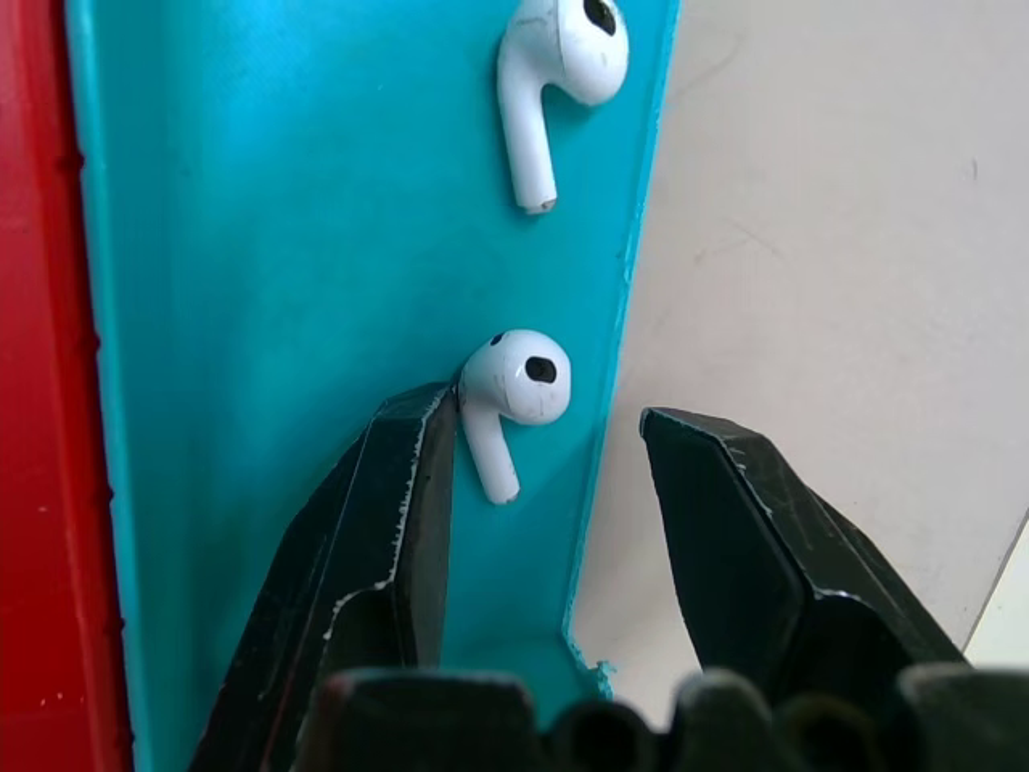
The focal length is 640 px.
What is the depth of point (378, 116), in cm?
8.4
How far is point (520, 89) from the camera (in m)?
0.084
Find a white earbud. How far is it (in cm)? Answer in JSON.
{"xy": [516, 378], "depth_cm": 9.1}
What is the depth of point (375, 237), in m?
0.088
